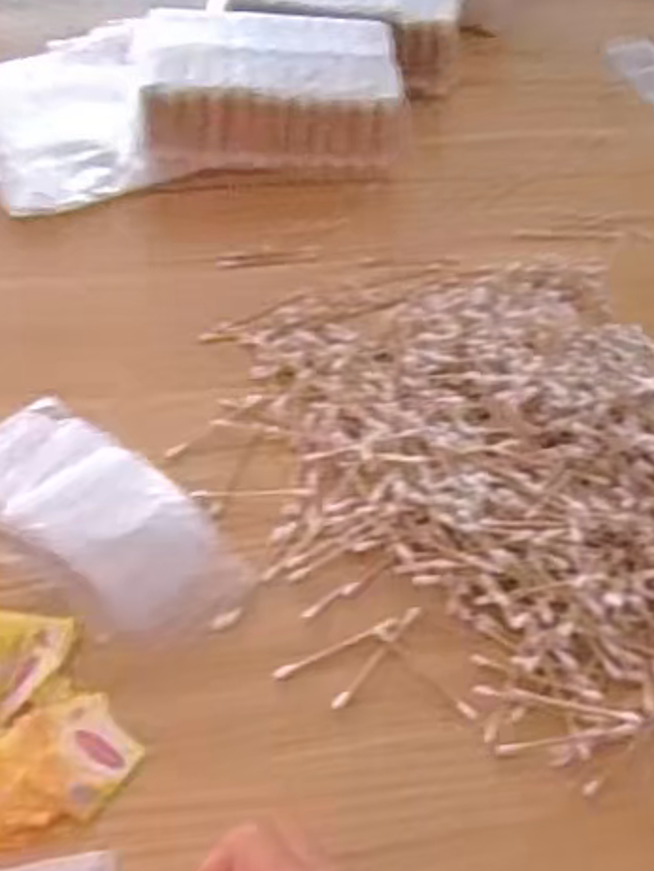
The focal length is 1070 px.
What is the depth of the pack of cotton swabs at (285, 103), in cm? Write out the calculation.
Opposite edges: (142, 97), (404, 88)
True span ≈ 20.0 cm
Span in the image = sqrt((404 - 142)^2 + (97 - 88)^2) = 262 px
Distance from the camera = focal length * true span / span in the image = 1070 * 20.0 / 262 = 81.7 cm
